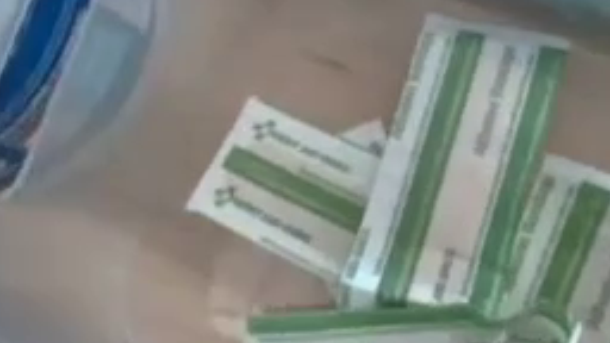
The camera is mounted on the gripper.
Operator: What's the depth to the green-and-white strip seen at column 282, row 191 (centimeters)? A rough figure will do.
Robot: Along the camera's viewing axis, the green-and-white strip seen at column 282, row 191 is 20 centimeters out.
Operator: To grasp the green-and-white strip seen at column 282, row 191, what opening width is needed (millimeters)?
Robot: A gripper closing on the green-and-white strip seen at column 282, row 191 needs an opening of about 41 millimeters.
